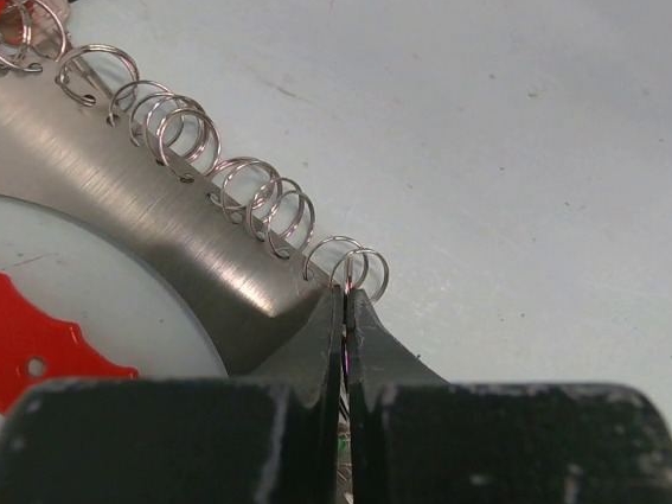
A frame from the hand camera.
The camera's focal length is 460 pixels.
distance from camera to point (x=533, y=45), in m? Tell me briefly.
From where the picture was taken, point (x=533, y=45) is about 0.203 m away.
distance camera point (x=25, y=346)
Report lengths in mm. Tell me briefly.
Point (x=25, y=346) is at a depth of 136 mm.
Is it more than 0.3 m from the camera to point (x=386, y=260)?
No.
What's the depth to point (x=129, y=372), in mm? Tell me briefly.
In this image, the depth of point (x=129, y=372) is roughly 142 mm.
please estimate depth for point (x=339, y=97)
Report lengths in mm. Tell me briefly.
Along the camera's viewing axis, point (x=339, y=97) is 177 mm out.
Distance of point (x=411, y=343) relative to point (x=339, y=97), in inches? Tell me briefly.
The vector from point (x=339, y=97) to point (x=411, y=343) has a length of 3.8 in.
